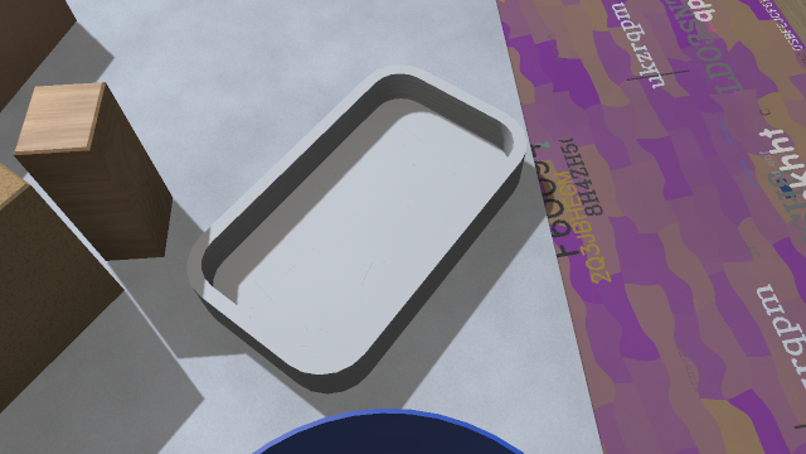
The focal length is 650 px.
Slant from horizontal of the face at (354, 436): 87 deg
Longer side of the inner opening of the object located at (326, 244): 5 inches
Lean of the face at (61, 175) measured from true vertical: 0 deg
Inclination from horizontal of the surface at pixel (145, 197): 90 deg
